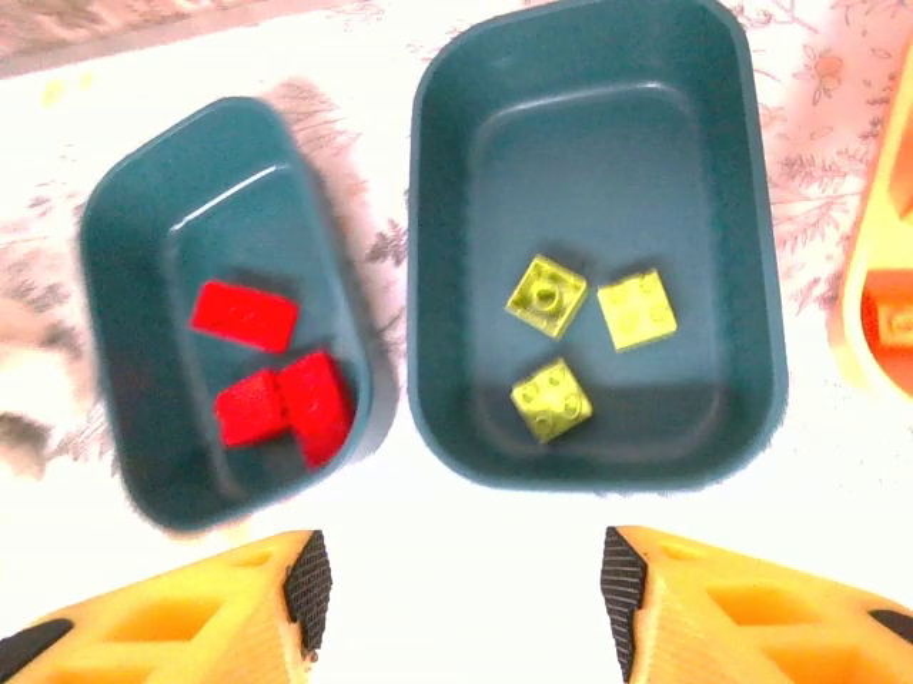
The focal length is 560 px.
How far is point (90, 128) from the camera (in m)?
0.466
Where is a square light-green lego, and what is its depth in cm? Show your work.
Pixel: (552, 405)
Edges: (535, 374), (568, 429)
Apparent size = sqrt((568 - 535)^2 + (429 - 374)^2) = 64 px
True size: about 3.3 cm
Distance = focal length * true size / apparent size = 560 * 3.3 / 64 = 28.9 cm
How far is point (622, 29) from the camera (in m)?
0.291
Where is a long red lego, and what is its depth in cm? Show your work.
Pixel: (243, 314)
Edges: (197, 301), (293, 329)
Apparent size = sqrt((293 - 197)^2 + (329 - 301)^2) = 100 px
True size: about 6.7 cm
Distance = focal length * true size / apparent size = 560 * 6.7 / 100 = 37.5 cm
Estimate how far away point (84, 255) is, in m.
0.350
